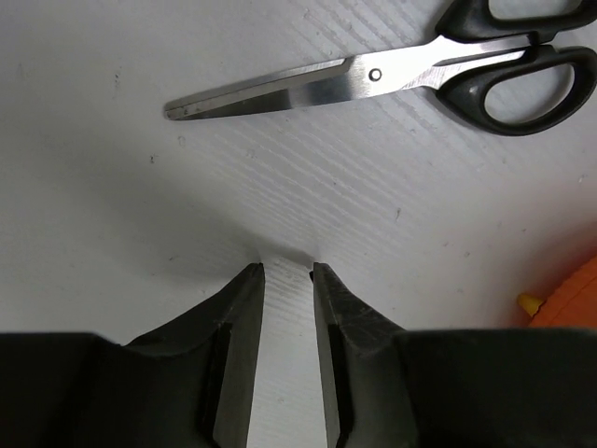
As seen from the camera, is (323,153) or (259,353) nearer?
(323,153)

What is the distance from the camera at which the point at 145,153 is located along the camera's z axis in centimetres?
12.5

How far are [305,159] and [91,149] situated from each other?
2.90 inches

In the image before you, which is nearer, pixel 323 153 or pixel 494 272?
pixel 323 153

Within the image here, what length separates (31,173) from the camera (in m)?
0.121

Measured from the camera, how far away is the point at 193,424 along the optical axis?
6.4 centimetres

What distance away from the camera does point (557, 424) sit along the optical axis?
0.095 feet

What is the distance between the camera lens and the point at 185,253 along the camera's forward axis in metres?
0.142

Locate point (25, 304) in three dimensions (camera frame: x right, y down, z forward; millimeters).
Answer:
(-105, 29, 138)

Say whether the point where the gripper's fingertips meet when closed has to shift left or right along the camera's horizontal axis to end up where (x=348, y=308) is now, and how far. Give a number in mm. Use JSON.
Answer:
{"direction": "right", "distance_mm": 18}

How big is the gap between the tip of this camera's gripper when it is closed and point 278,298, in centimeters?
1.7

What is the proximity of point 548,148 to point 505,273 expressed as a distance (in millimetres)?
61

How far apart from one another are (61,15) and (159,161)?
0.049 meters

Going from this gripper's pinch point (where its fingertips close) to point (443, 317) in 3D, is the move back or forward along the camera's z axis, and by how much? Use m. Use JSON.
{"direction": "forward", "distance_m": 0.032}

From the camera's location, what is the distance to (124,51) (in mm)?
113

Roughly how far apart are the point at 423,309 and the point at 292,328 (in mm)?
64

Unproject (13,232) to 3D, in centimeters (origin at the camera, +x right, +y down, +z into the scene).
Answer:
(-10.1, 0.1, 12.7)

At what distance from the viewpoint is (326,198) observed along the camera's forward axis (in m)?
0.145

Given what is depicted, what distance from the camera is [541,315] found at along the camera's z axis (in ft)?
0.551

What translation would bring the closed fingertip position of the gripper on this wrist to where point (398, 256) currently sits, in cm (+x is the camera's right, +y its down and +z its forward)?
(4.9, -0.4, 1.2)

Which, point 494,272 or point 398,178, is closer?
point 398,178

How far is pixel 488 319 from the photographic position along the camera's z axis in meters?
0.188

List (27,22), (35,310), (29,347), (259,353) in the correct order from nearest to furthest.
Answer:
(29,347)
(27,22)
(35,310)
(259,353)

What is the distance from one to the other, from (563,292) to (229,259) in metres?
0.150

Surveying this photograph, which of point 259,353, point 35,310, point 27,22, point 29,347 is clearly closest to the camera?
point 29,347

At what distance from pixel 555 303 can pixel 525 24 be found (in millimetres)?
118

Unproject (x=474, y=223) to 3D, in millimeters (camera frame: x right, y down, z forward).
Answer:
(78, -3, 163)
